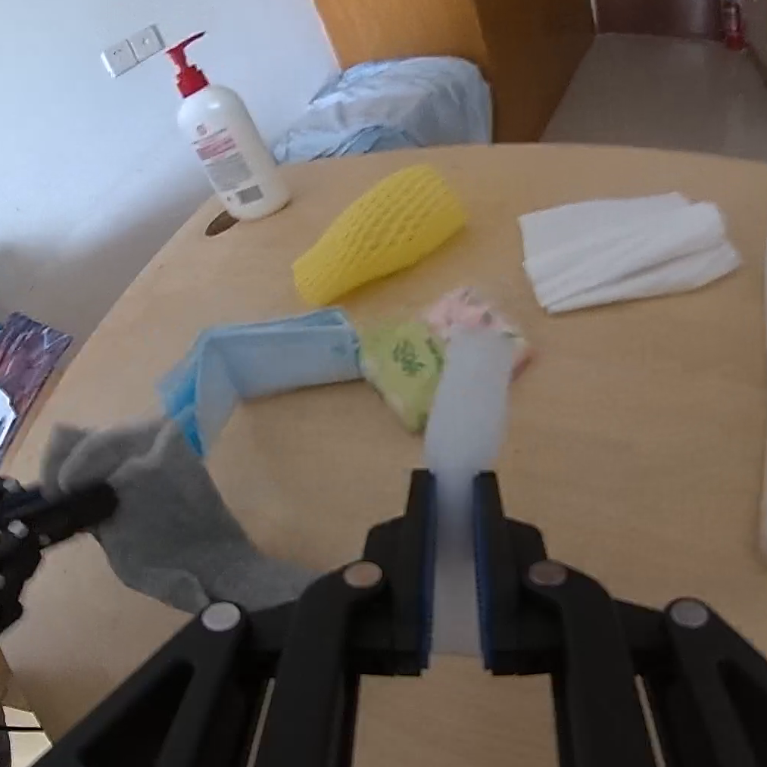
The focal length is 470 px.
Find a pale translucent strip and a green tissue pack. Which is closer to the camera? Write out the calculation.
Pale translucent strip: at (471, 396), depth: about 13.8 cm
Green tissue pack: at (410, 366), depth: about 21.7 cm
Comparison: 13.8 < 21.7
Closer to the camera: pale translucent strip
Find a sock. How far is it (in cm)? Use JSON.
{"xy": [172, 502], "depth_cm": 16.2}
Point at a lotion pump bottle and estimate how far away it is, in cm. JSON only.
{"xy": [229, 154], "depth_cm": 34.7}
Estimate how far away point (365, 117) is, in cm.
114.0
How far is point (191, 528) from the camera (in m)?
0.17
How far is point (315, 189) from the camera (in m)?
0.41
